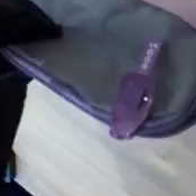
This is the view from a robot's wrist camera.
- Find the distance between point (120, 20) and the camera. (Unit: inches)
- 9.1 in
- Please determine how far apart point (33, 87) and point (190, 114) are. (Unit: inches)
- 9.6 in
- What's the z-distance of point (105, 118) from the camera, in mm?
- 210 mm
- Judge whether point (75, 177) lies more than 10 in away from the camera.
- yes
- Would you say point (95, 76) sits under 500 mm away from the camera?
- yes
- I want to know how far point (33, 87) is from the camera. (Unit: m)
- 0.429 m
